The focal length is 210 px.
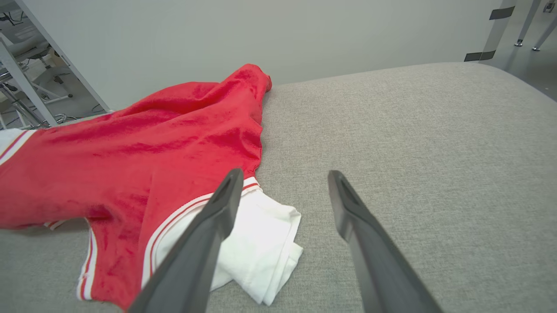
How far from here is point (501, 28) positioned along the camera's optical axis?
0.453 metres

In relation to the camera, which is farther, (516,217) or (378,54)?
(378,54)

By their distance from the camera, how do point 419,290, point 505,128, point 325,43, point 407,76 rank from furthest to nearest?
1. point 325,43
2. point 407,76
3. point 505,128
4. point 419,290

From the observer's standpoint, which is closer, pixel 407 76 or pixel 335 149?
pixel 335 149

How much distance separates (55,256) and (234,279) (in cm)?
21.6

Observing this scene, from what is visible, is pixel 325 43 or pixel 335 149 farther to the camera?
pixel 325 43

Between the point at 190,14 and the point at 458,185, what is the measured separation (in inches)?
25.07

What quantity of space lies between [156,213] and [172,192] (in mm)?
26

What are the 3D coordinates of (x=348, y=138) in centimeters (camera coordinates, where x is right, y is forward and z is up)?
(8.4, 25.5, 2.1)

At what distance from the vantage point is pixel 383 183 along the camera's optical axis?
0.204 m

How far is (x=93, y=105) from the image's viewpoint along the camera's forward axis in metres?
1.625

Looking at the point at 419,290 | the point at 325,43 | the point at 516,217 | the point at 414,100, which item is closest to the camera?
the point at 419,290

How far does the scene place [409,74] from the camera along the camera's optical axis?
0.355 meters

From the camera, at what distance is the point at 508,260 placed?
5.69 inches

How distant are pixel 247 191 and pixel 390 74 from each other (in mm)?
332

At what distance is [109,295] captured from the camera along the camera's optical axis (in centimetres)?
17.6

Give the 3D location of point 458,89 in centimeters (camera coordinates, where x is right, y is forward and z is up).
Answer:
(25.8, 29.6, 9.6)

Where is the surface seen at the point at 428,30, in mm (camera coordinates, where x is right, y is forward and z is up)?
(350, 479, 294)

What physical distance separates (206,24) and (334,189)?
603 millimetres

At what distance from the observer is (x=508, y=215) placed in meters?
0.165

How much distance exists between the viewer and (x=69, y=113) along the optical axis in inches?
64.75

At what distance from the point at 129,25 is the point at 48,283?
2.069 ft

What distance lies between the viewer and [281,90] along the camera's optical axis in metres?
0.389
